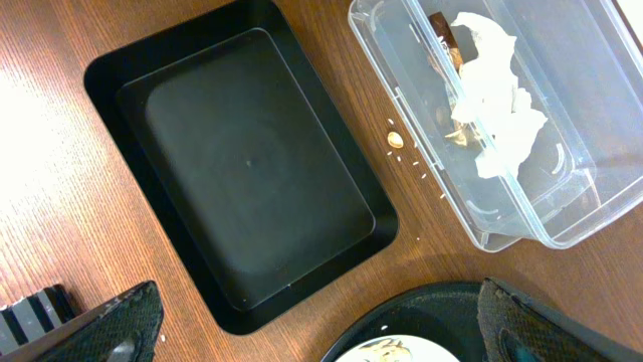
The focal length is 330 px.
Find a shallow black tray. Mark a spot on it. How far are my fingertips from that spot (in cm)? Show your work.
Where the fingertips would meet: pixel (319, 297), depth: about 9.5 cm
Shallow black tray: pixel (253, 172), depth: about 33.0 cm
Forward = object depth - fingertip depth = 33.0 - 9.5 = 23.5 cm
Right of the fingertips: about -6.9 cm
Down from the fingertips: about -4.3 cm
Distance = sqrt(forward^2 + right^2 + down^2) = sqrt(23.5^2 + (-6.9)^2 + (-4.3)^2) = 24.9 cm
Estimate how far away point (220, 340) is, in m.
0.31
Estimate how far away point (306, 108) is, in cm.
34.8
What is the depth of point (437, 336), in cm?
34.4
